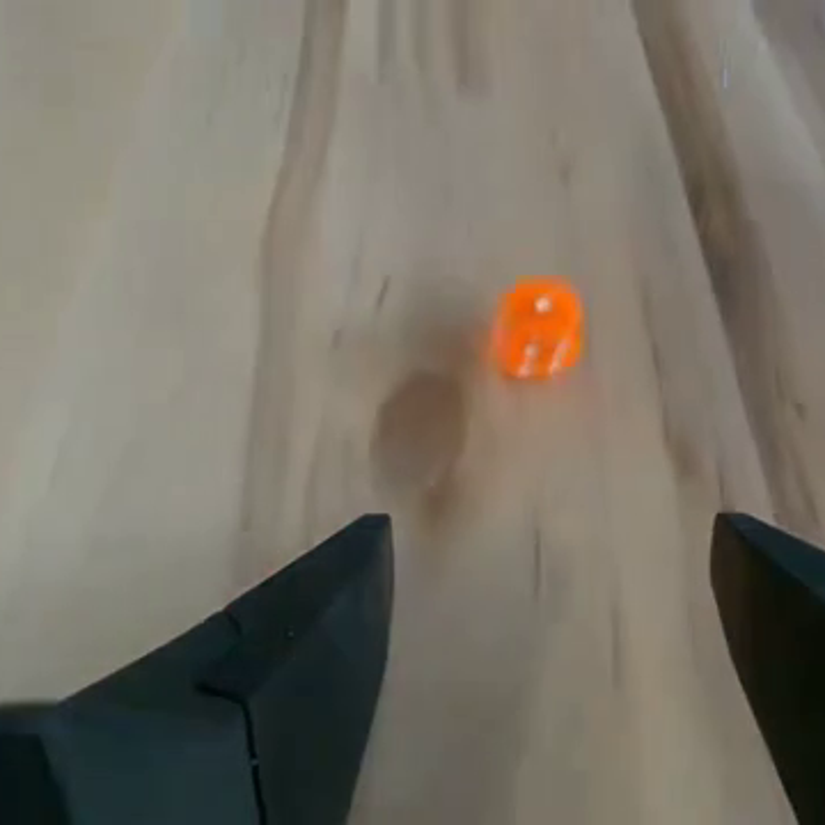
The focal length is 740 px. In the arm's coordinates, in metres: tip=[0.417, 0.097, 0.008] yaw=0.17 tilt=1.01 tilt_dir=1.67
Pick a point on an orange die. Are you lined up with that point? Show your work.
Orange die: at (535, 328)
Spot straight below the gripper: (549, 577)
Error right in the image ≈ -0.003 m
Error up in the image ≈ 0.043 m
Image right, in the arm's axes = (cos(yaw), sin(yaw)) = (cos(0.17), sin(0.17)) = (0.986, 0.169)
Image up, in the arm's axes = (-sin(yaw), cos(yaw)) = (-0.169, 0.986)
Move = error right × image right + error up × image up = -0.003 × (0.986, 0.169) + 0.043 × (-0.169, 0.986) = (-0.010, 0.042) m
Target = tip + move = (0.417, 0.097) + (-0.010, 0.042) = (0.407, 0.139) m
Distance to move = √((-0.010)² + 0.042²) = 0.043 m
Lined up (within 0.02 m)? 0.043 ≥ 0.02, so no
